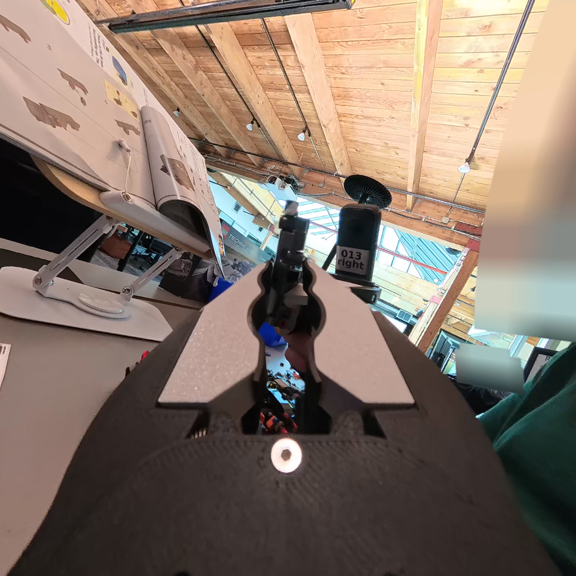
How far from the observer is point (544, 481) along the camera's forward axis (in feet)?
0.690

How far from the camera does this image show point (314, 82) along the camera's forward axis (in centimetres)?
287.7

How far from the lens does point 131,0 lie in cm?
310.6

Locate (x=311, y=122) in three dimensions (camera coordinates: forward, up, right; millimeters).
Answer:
(3906, 2669, 381)

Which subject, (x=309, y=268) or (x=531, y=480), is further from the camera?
(x=531, y=480)

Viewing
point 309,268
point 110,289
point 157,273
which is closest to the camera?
point 309,268

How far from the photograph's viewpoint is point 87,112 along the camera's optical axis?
27.7 cm

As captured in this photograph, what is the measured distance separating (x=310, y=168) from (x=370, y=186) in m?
3.405

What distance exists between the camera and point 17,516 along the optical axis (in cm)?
12.8

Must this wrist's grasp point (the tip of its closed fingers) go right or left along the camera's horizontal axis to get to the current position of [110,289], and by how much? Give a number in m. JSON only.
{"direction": "left", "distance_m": 0.358}

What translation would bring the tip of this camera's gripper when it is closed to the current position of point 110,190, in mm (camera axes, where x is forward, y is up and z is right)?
(128, 97, -206)

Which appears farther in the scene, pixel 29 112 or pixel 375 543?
pixel 29 112

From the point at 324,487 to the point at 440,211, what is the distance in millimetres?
5030

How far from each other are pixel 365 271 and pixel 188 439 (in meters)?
0.263

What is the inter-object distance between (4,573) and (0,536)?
1.8cm

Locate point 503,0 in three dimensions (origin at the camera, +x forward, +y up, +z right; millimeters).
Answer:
(1718, 2046, 1532)

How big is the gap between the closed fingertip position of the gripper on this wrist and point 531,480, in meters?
0.296

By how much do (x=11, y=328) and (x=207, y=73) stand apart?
17.752ft

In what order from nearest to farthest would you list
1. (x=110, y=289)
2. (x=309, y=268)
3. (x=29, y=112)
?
(x=309, y=268) → (x=29, y=112) → (x=110, y=289)

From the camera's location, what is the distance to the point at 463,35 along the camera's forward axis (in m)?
1.999

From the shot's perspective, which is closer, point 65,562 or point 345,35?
point 65,562

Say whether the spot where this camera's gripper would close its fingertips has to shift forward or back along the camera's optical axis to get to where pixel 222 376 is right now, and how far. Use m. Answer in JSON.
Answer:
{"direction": "back", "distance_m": 0.083}

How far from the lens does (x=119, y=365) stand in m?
0.285

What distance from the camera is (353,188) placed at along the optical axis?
1.939 m

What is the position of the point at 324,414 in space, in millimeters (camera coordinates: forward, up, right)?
(178, -93, 27)

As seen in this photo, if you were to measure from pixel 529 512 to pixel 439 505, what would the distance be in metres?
0.283

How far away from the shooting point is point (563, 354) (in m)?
0.279
